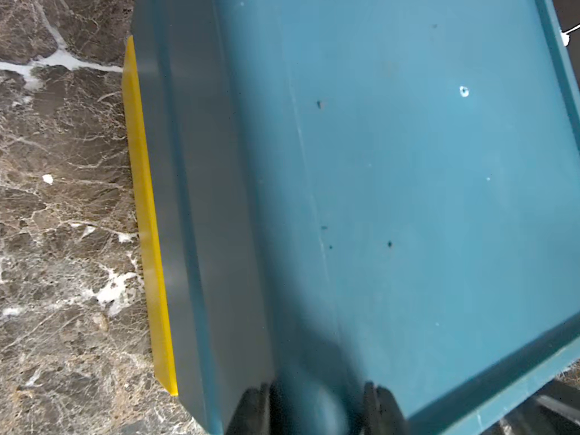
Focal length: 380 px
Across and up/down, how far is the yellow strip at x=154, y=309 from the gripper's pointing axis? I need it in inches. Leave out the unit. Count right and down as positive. (-4.1, 3.0)
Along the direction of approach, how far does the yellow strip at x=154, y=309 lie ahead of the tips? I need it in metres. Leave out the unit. 0.114
